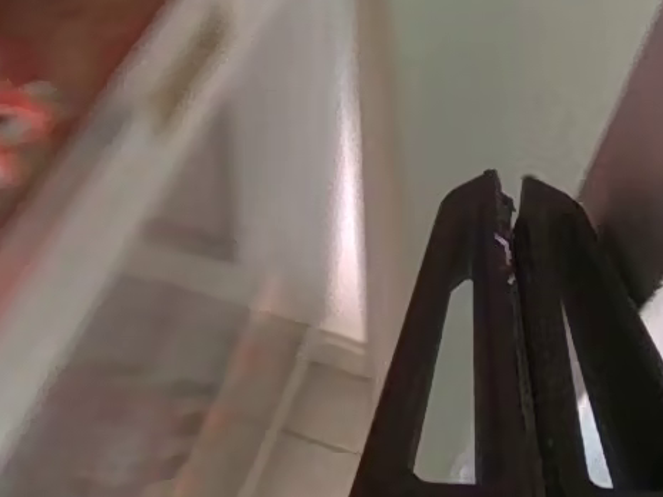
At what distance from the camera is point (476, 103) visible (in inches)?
35.12

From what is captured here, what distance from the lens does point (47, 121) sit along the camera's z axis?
46.3 cm

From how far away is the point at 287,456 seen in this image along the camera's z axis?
1394 mm

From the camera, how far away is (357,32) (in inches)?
34.18

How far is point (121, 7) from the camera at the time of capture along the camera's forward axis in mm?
523

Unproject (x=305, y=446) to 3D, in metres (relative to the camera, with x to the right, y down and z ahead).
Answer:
(-0.036, 0.298, 1.424)

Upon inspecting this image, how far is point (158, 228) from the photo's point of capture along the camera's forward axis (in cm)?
56.3

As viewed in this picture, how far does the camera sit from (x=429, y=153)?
38.15 inches

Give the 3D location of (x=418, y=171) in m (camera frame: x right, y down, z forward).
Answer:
(0.095, -0.084, 1.000)

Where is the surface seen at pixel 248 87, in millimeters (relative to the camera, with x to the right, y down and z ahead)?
(-55, -112, 651)

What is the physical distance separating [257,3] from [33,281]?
270 mm

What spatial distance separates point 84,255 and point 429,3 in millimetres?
452

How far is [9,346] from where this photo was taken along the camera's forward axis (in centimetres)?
42.4

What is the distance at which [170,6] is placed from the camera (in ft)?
1.747
